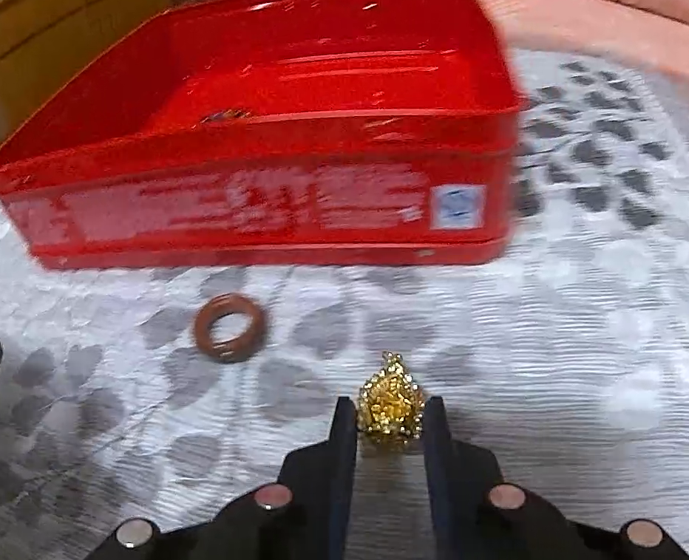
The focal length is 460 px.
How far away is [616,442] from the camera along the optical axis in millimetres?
119

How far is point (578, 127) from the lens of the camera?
0.235 metres

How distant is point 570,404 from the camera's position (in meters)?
0.131

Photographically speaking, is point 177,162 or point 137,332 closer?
point 177,162

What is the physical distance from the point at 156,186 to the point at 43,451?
0.377ft

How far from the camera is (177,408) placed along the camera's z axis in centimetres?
15.1

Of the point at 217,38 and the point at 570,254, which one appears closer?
the point at 570,254

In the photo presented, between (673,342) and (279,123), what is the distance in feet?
0.528

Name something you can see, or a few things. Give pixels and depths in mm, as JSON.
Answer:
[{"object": "patterned cloth", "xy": [611, 372], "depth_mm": 135}]

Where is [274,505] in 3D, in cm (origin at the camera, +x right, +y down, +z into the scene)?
(-1.3, 3.9, 7.2)

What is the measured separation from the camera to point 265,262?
18.9cm

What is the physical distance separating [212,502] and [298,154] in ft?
0.379

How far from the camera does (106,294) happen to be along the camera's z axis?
0.640 feet

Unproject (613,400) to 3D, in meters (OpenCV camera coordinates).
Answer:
(0.089, 0.040, 0.128)

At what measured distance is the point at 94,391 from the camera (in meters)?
0.160

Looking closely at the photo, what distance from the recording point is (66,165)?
6.14 inches

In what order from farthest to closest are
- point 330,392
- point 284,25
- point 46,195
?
1. point 284,25
2. point 46,195
3. point 330,392

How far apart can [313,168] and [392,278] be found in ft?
0.179
